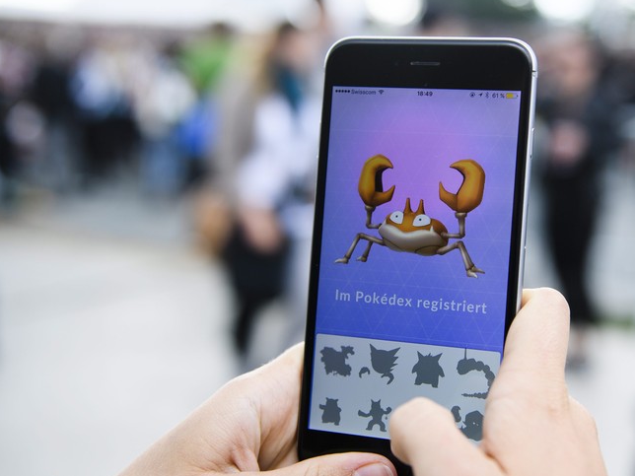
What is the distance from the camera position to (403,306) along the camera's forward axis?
48.3 inches

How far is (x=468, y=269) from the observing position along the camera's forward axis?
47.0 inches

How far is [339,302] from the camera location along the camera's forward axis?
1274 mm

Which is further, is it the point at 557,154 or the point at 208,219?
the point at 557,154

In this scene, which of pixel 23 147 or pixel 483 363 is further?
pixel 23 147

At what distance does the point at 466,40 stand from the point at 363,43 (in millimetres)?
177

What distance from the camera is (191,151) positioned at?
30.4 feet

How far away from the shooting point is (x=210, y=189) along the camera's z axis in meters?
4.24

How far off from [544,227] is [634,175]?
214 centimetres

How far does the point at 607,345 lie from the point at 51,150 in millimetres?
9216

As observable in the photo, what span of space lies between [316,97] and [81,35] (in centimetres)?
1160

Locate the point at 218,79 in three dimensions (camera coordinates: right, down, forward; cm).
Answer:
(-100, -161, 816)

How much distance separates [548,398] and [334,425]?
41cm

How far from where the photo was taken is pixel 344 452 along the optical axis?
121cm

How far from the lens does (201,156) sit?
8.99 metres

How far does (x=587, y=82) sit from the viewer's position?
537 cm

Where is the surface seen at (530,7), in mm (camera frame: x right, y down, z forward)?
(13471, -14558, 50020)

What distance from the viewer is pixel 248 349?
424cm

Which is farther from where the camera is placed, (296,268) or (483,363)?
(296,268)

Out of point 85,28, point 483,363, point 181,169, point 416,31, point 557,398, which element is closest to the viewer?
point 557,398

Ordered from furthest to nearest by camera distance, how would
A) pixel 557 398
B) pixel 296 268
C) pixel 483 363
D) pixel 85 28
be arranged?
1. pixel 85 28
2. pixel 296 268
3. pixel 483 363
4. pixel 557 398

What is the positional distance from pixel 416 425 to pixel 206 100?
26.0 feet

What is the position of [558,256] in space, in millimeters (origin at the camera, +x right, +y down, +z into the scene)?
(1630, 127, 5331)
